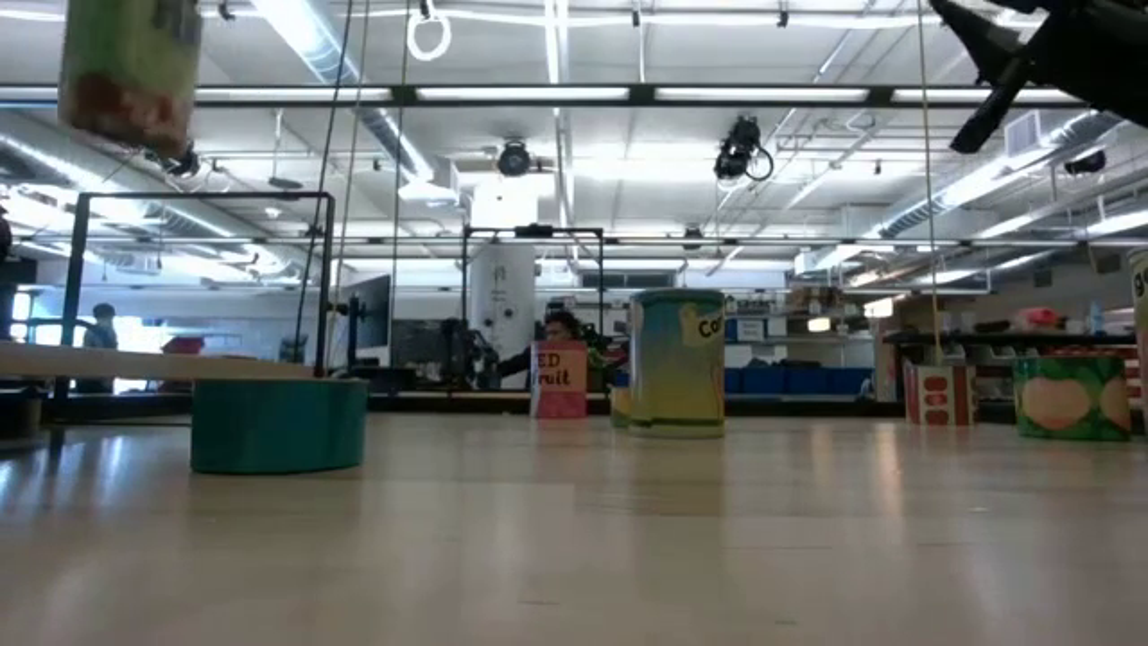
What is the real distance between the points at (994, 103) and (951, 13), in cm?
7.9
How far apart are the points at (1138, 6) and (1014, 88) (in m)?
0.079
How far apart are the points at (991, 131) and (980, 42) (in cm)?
6.8
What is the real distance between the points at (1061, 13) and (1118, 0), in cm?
4.8
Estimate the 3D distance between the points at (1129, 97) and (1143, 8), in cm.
7.0
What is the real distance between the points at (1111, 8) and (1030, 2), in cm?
4.9
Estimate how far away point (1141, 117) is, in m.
0.399
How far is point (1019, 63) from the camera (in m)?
0.440
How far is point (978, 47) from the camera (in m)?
0.435
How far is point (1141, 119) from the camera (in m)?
0.400
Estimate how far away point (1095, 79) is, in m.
0.400
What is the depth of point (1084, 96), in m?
0.414
